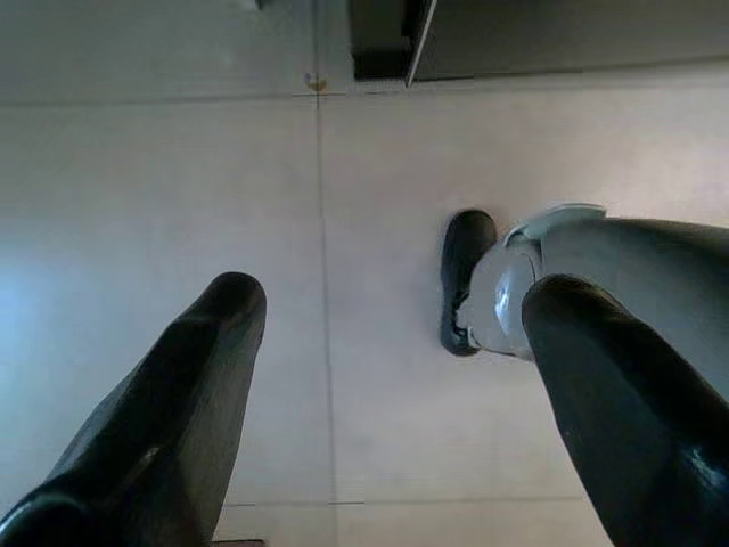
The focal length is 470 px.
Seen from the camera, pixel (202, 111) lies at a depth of 0.588 m.
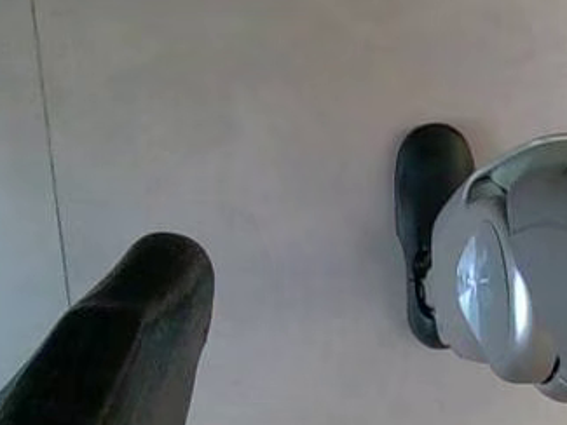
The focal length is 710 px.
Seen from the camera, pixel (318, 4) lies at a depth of 0.594 m.
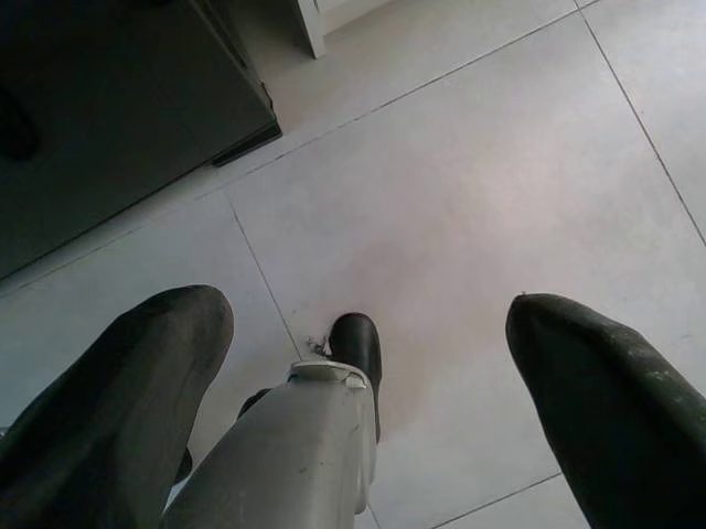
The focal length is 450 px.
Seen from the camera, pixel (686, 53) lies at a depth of 0.611 m.
